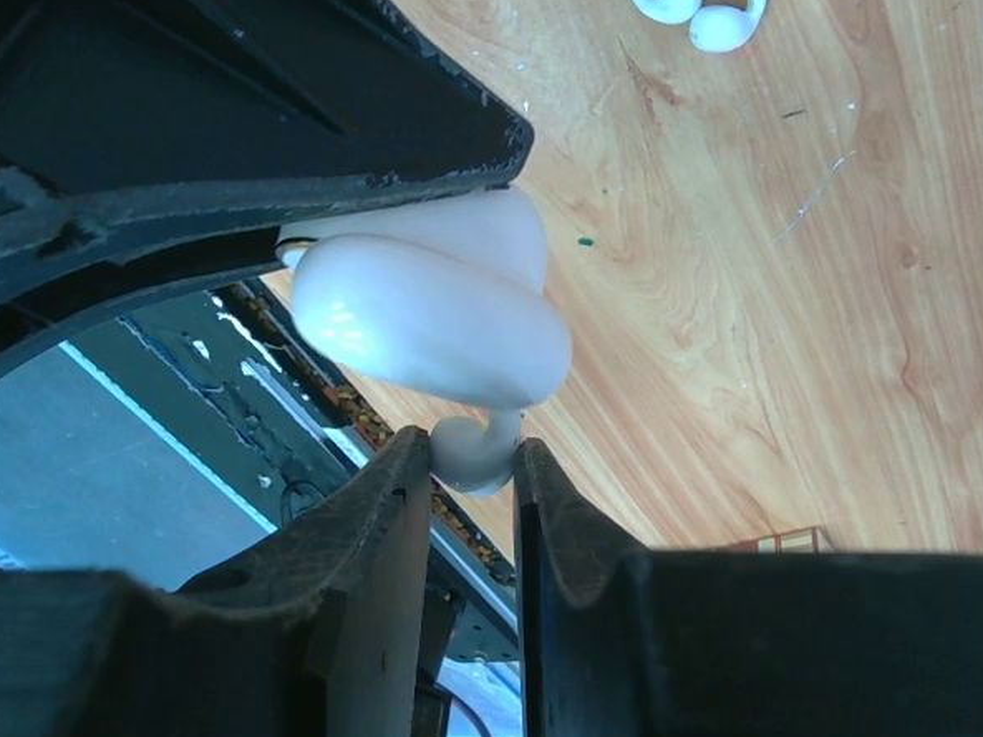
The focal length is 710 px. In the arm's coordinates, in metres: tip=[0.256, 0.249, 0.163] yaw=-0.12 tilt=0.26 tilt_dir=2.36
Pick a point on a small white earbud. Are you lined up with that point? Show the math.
Small white earbud: pixel (670, 5)
Going straight down, the gripper lands at: (471, 444)
Offset right in the picture: about 0.029 m
Offset up in the picture: about 0.051 m
Picture right, in the arm's axes = (cos(yaw), sin(yaw)) = (cos(-0.12), sin(-0.12)) = (0.993, -0.120)
Picture up, in the arm's axes = (-sin(yaw), cos(yaw)) = (0.120, 0.993)
Move = offset right * picture right + offset up * picture up = 0.029 * (0.993, -0.120) + 0.051 * (0.120, 0.993) = (0.035, 0.047) m
Goal = tip + move = (0.256, 0.249) + (0.035, 0.047) = (0.291, 0.296) m
Distance to move = sqrt(0.035^2 + 0.047^2) = 0.059 m
Lined up (within 0.02 m)? 0.059 >= 0.02, so no
